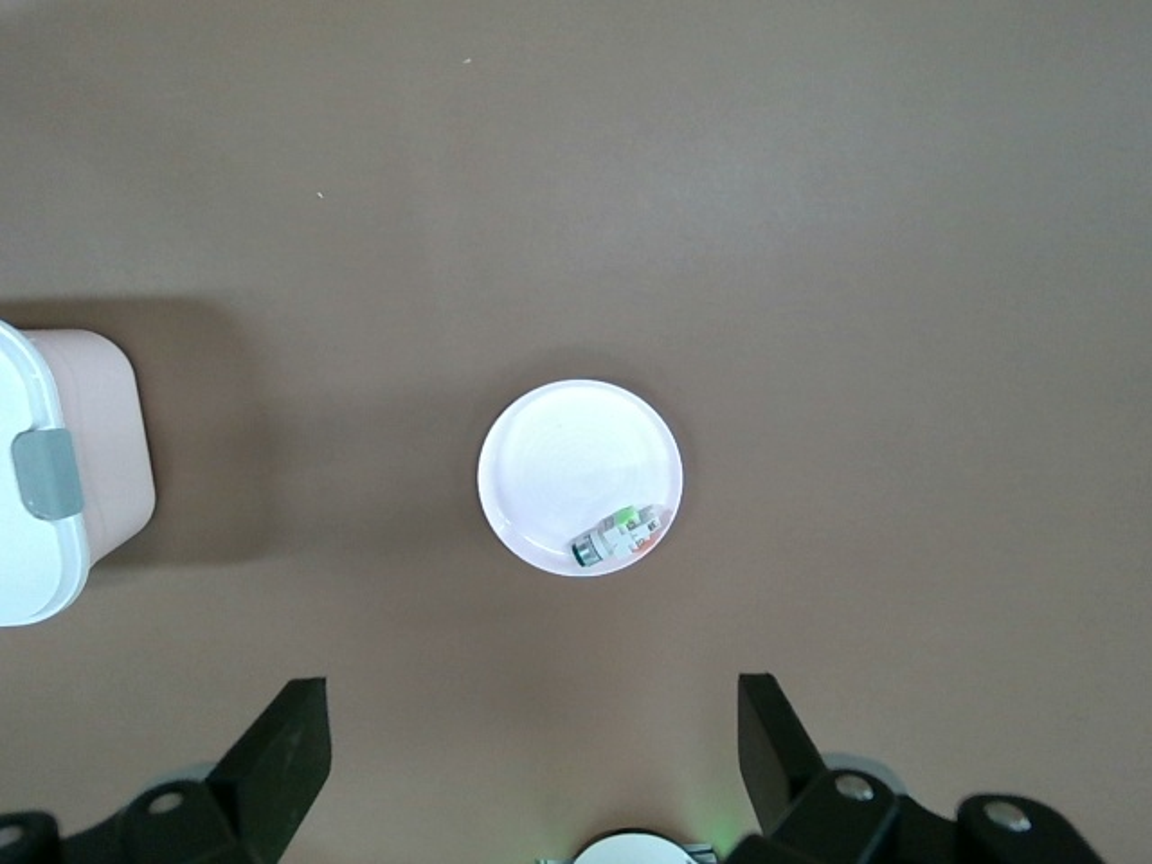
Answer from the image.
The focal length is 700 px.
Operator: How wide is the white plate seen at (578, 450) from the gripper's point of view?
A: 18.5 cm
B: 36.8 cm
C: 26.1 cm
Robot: A: 18.5 cm
